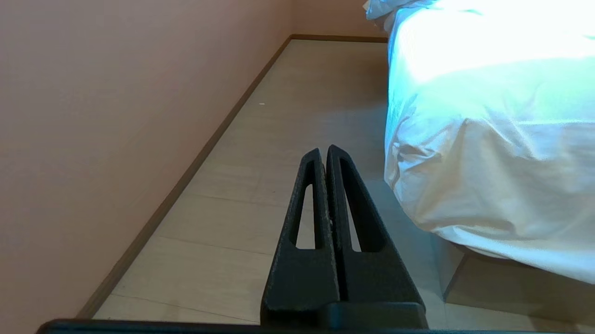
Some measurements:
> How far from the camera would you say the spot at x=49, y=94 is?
605 millimetres
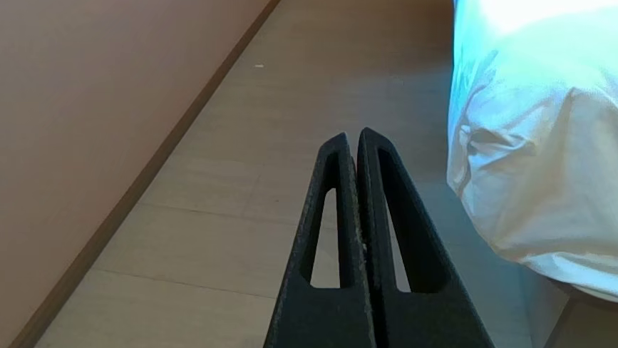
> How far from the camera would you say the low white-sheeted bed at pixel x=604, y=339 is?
680 millimetres
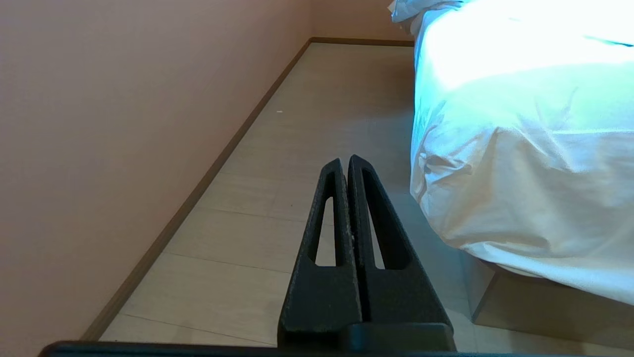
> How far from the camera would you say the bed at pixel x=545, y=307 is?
677 millimetres
